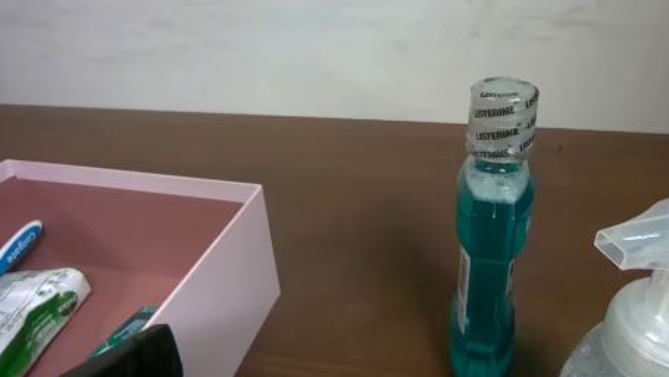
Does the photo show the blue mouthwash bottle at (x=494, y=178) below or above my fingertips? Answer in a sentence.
In the photo, the blue mouthwash bottle at (x=494, y=178) is above the fingertips.
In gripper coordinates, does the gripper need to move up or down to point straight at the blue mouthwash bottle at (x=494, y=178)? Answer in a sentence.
In the gripper frame, the vertical direction toward the blue mouthwash bottle at (x=494, y=178) is down.
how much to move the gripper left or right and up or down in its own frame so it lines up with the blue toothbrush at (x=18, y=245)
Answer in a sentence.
The sideways and vertical offset from the gripper's axis to the blue toothbrush at (x=18, y=245) is 28cm left and 11cm down.
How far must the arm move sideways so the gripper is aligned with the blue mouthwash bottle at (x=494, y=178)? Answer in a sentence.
The left/right gap between the gripper fingers and the blue mouthwash bottle at (x=494, y=178) measures 4cm right.
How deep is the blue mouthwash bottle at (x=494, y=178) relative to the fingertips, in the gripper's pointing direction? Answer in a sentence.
Projected onto the approach axis, the distance from the fingertips to the blue mouthwash bottle at (x=494, y=178) comes to 12cm.
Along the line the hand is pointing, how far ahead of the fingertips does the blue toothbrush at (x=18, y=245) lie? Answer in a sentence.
Ignoring sideways offset, the blue toothbrush at (x=18, y=245) is ahead of the fingertips along the tool axis by 21cm.
